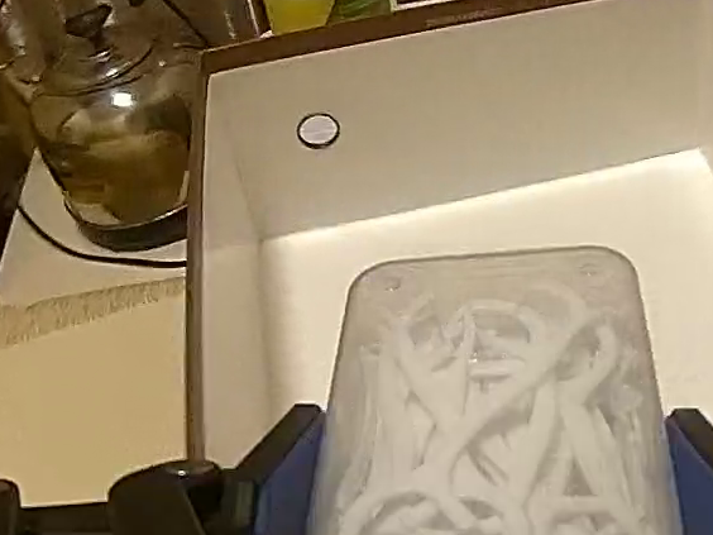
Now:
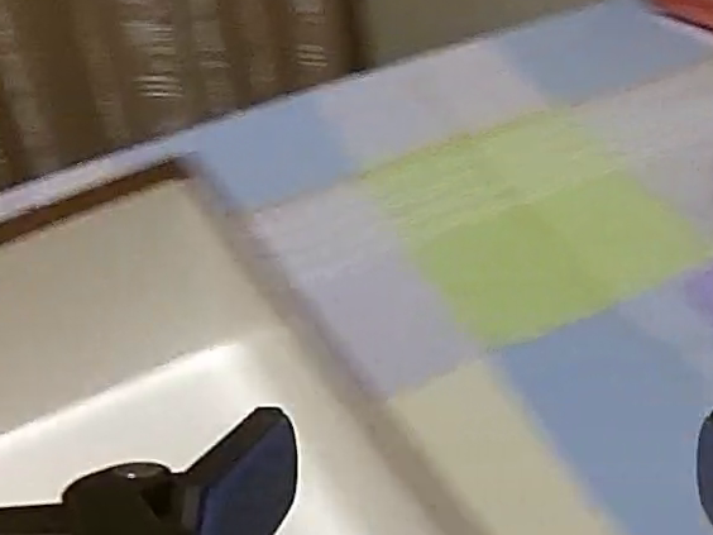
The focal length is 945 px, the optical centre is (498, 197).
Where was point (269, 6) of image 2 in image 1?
out of view
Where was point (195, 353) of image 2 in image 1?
[658, 156]
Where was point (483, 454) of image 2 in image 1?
out of view
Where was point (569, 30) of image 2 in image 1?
out of view
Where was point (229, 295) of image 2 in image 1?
out of view
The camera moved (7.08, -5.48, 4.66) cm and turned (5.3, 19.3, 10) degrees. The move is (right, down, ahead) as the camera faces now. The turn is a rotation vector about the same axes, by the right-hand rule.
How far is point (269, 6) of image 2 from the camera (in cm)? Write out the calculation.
In image 1: out of view, so can't triangulate
Depth ≈ 155.2 cm
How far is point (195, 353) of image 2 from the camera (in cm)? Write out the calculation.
In image 1: (658, 156)
Lens distortion: too large to triangulate
Depth ≈ 45.2 cm
